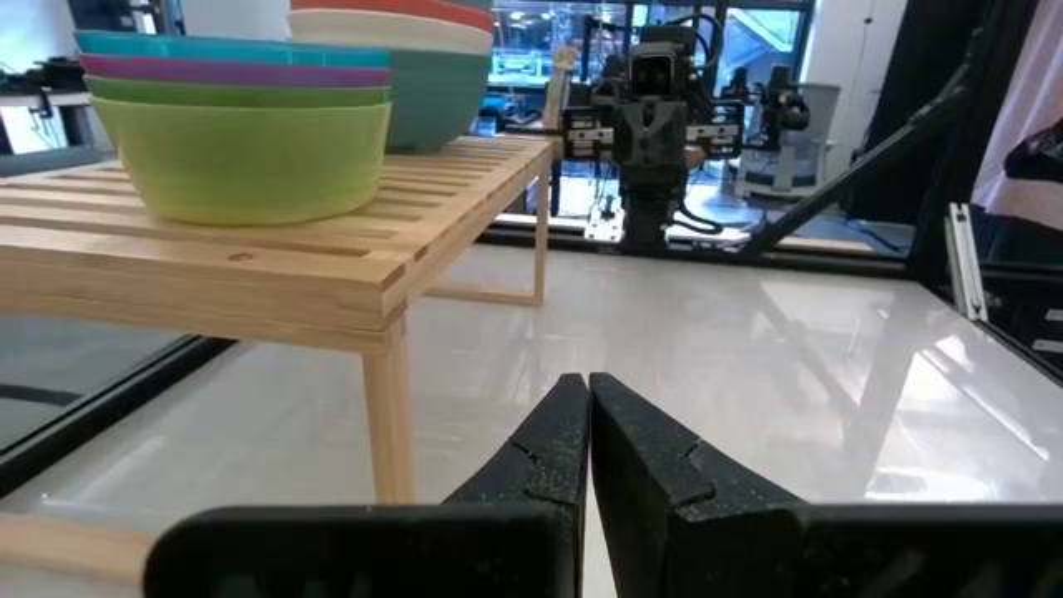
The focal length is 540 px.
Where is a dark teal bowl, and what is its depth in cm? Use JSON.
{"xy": [437, 77], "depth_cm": 38.6}
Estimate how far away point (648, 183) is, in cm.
71.2
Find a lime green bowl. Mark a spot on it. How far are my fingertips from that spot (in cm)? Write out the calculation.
Where the fingertips would meet: at (586, 398), depth ≈ 11.0 cm
Lime green bowl: at (230, 166), depth ≈ 21.0 cm
Ahead = object depth − fingertip depth = 21.0 − 11.0 = 10.0 cm
Right of the fingertips ≈ -13.1 cm
Down from the fingertips ≈ -7.3 cm
Straight-line distance = √(ahead² + right² + down²) = √(10.0² + (-13.1)² + (-7.3)²) = 18.0 cm
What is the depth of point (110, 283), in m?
0.19
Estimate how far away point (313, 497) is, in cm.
32.9
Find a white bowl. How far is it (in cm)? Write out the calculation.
Position in the image: (422, 35)
Edge pixels: (289, 22), (492, 39)
Size in the image = √((492 − 289)² + (39 − 22)²) = 204 px
Real size ≈ 14.3 cm
Depth = focal length × real size / size in the image = 540 × 14.3 / 204 = 37.9 cm
